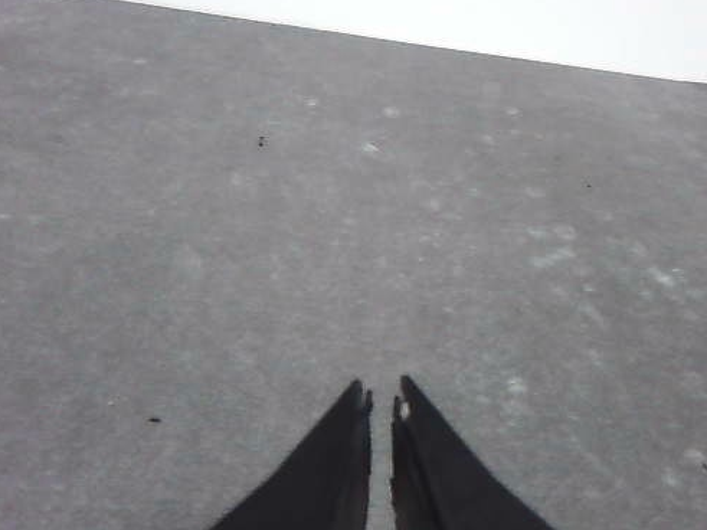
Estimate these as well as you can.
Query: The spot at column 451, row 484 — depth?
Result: It's about 8.7 centimeters away.
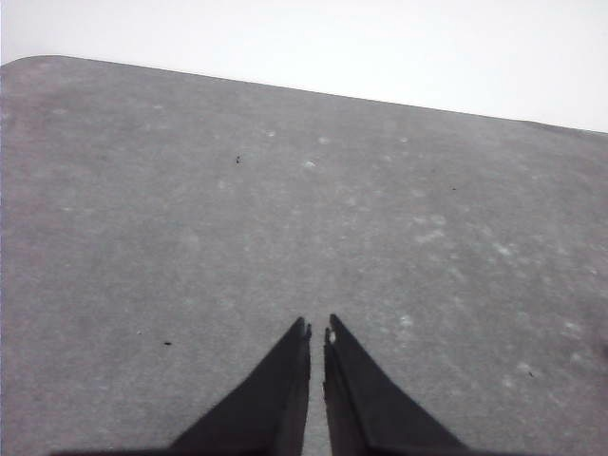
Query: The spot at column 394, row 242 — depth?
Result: It's about 37.4 centimeters away.
